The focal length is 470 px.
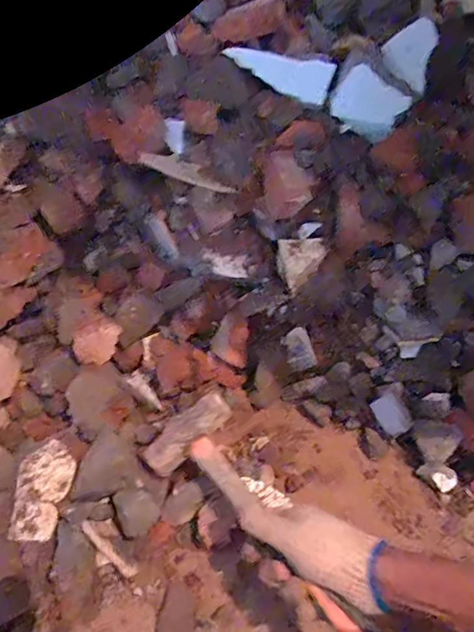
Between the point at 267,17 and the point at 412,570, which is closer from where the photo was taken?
the point at 412,570

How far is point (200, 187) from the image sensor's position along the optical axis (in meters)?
0.663

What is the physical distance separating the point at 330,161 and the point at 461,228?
202 mm

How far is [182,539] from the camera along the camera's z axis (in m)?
0.587

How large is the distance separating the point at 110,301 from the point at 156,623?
1.479ft

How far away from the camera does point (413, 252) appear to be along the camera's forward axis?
662 millimetres

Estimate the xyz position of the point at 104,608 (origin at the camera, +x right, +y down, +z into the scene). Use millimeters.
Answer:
(-154, 341, 543)

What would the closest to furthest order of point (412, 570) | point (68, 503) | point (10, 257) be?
point (412, 570), point (68, 503), point (10, 257)

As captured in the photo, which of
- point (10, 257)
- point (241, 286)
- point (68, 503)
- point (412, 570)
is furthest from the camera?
point (241, 286)

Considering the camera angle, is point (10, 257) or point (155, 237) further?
point (155, 237)

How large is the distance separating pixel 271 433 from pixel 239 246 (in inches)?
11.13

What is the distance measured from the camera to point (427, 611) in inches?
15.88

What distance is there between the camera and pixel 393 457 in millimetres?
659

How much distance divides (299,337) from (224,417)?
0.198 m

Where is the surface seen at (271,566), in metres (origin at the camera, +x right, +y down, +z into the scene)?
(0.035, 0.253, 0.470)

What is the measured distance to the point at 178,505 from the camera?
1.959ft

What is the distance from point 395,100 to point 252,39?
0.226 meters

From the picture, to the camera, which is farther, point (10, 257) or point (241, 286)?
point (241, 286)

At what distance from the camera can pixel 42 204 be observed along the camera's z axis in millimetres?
661

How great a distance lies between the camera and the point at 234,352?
0.721m

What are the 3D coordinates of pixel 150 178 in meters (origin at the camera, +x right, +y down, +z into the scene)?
(-0.131, -0.210, 0.709)

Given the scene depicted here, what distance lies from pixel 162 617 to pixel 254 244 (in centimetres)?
50.1

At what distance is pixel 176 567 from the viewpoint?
1.879 ft
